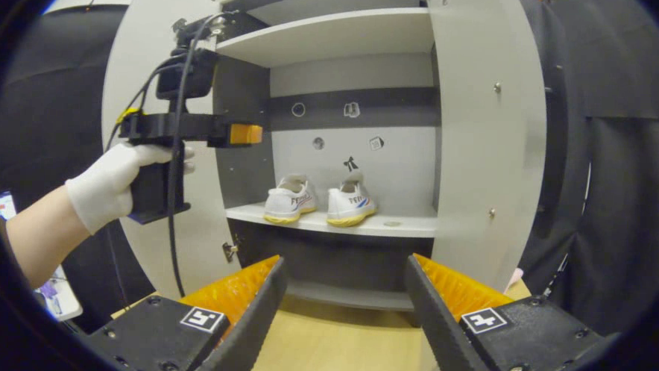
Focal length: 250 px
In camera coordinates, point x=238, y=213 has a depth of 530 mm.
The estimated depth of point x=271, y=210 from the camera is 443 mm.
Point x=276, y=80 appears at a camera distance of 677 mm.
Relative to the camera, point x=324, y=42 sits at a depth of 471 mm.
